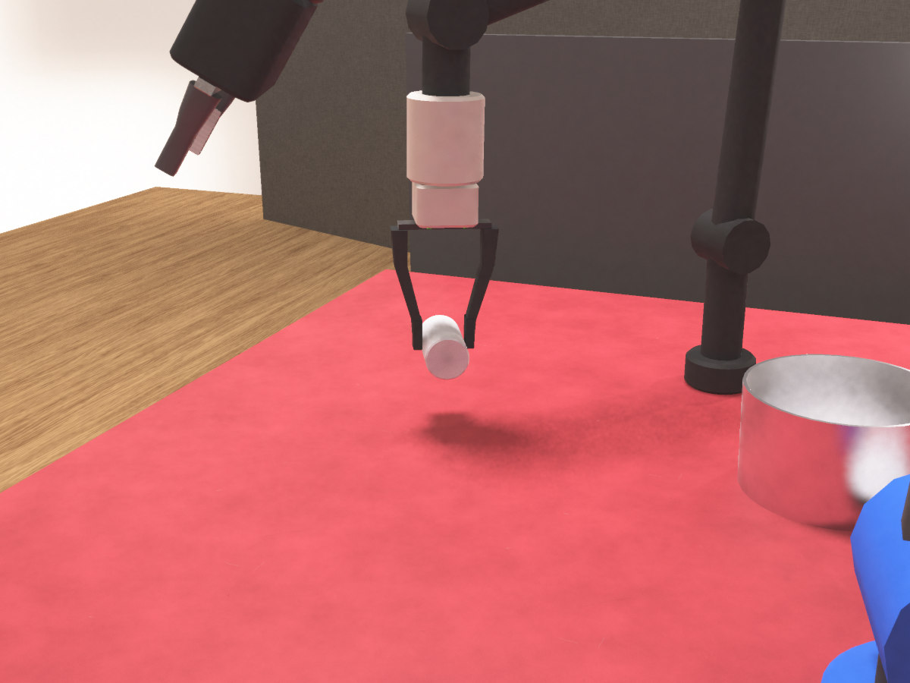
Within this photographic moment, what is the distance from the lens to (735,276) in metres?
1.151

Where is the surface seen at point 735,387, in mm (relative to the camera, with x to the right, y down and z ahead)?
(303, 50, 1176)

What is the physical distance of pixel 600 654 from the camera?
74.4 cm

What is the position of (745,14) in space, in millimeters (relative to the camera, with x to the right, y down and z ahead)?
(288, -323, 1077)

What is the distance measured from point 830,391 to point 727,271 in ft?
0.599

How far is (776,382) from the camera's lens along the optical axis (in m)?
1.022

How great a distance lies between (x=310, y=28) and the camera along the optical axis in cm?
532.9

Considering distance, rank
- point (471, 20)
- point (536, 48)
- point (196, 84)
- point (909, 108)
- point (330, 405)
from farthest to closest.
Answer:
point (536, 48) > point (909, 108) > point (330, 405) > point (471, 20) > point (196, 84)

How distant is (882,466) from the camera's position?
2.882 ft

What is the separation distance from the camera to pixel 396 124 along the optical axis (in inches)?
200.97

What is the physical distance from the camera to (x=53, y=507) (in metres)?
0.950

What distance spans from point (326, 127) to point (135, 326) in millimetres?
1683

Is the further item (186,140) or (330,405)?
(330,405)

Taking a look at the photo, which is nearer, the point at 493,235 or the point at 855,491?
the point at 855,491

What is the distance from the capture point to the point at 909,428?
87.1 cm

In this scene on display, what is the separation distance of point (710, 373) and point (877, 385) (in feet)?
0.662

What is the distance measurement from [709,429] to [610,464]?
0.136 meters
